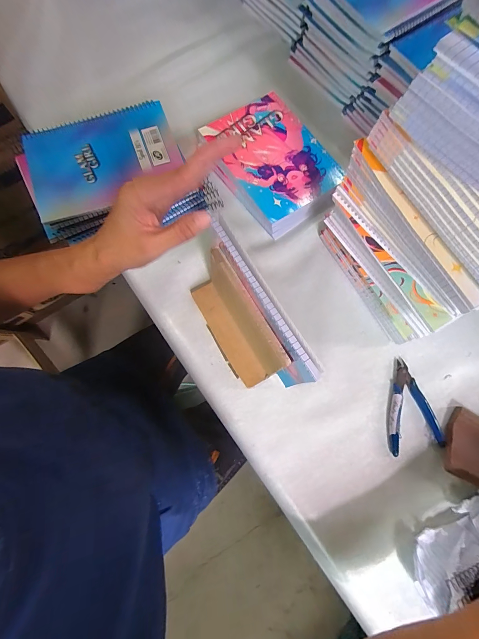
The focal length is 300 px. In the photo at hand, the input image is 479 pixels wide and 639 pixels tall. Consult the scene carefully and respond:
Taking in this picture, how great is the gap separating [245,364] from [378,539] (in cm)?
27.4

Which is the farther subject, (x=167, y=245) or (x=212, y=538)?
(x=212, y=538)

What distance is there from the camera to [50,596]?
16.9 centimetres

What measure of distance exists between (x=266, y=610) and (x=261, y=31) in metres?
1.657

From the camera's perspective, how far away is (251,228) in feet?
1.573

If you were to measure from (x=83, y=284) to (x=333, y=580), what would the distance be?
1.541ft

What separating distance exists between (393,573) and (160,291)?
469 mm

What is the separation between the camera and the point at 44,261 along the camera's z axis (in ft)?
0.982

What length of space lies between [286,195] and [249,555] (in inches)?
49.12

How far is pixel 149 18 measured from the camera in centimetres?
61.5

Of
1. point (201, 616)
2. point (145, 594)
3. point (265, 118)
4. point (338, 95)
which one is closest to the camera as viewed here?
point (145, 594)

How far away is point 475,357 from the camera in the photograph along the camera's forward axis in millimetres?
440

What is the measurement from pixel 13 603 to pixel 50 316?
134.6 centimetres

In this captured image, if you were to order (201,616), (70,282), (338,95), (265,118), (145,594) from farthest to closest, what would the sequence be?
(201,616) → (338,95) → (265,118) → (70,282) → (145,594)

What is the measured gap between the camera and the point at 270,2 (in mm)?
556

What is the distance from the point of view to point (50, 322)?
51.06 inches

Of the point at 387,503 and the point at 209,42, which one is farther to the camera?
the point at 209,42

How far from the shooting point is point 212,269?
0.451 m

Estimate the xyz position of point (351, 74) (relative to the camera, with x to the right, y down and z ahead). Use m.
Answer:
(0.187, -0.407, 0.504)

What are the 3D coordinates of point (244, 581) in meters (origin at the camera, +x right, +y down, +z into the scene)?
(0.018, 0.947, 1.082)

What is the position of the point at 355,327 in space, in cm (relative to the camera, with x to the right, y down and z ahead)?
(17.1, 1.2, 44.6)

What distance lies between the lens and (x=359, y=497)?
0.388m

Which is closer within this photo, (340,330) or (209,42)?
(340,330)
